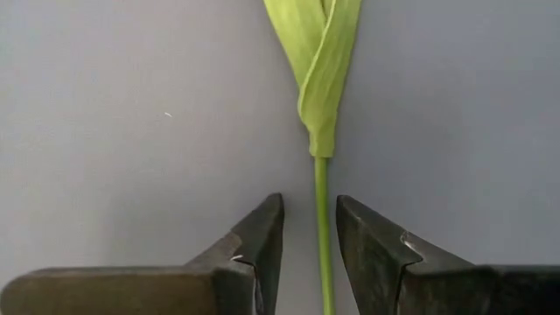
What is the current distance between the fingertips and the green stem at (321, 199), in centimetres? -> 0.7 centimetres.
